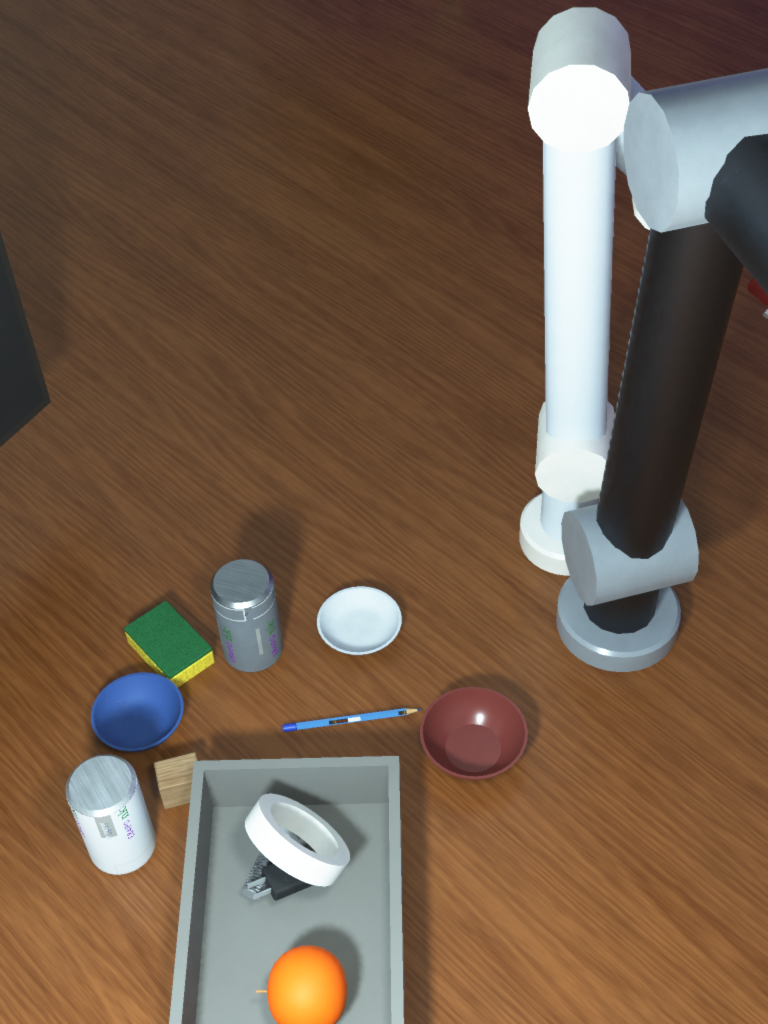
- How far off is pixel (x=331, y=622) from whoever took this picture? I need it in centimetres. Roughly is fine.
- 154 cm
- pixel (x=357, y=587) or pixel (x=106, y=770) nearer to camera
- Pixel (x=106, y=770)
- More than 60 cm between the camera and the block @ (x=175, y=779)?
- Yes
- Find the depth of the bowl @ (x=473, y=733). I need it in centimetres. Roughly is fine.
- 145 cm
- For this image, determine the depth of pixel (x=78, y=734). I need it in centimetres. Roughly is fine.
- 147 cm
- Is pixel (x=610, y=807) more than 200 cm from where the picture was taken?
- No
